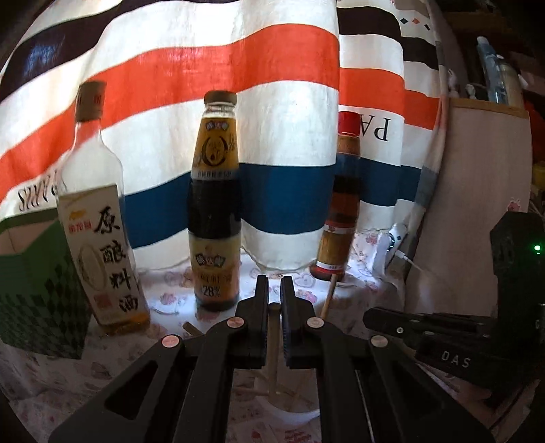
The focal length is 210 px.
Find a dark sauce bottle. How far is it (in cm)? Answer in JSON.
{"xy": [215, 204], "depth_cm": 19.5}
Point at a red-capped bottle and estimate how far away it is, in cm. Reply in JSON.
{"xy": [341, 204], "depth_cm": 28.2}
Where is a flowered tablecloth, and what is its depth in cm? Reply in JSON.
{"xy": [170, 290], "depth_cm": 26.0}
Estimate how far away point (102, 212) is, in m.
0.131
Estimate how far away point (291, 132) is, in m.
0.165
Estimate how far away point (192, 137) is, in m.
0.186
